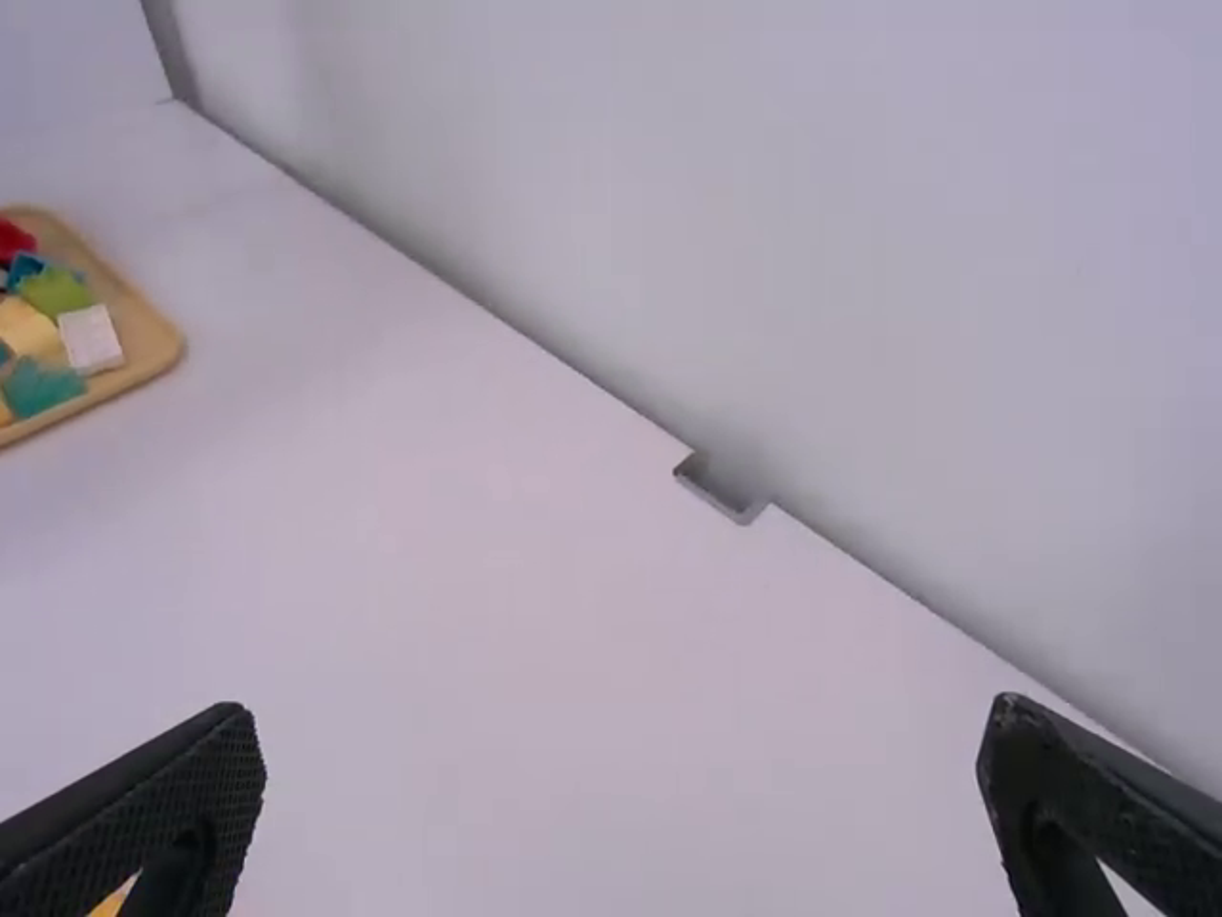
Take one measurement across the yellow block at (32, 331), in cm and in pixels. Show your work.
Actual size ≈ 3.3 cm
Edges: (17, 354), (44, 315)
Size in pixels = √((44 − 17)² + (354 − 315)²) = 47 px
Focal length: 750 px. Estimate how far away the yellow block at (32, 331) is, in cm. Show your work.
Depth = focal length × actual size ÷ size in pixels = 750 × 3.3 ÷ 47 = 52.7 cm
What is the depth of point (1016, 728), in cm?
8.6
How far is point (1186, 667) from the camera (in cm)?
39.1
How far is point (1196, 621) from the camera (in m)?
0.375
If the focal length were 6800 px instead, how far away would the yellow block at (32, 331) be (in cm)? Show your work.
Depth = focal length × actual size ÷ size in pixels = 6800 × 3.3 ÷ 47 = 477.4 cm
